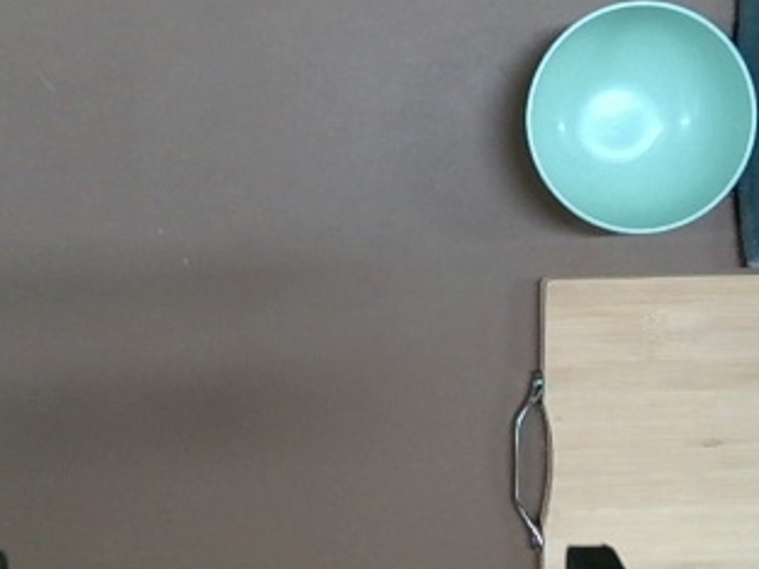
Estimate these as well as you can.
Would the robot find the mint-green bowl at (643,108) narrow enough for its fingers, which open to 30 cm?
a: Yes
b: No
a
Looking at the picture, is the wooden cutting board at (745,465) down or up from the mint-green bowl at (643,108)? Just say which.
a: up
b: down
b
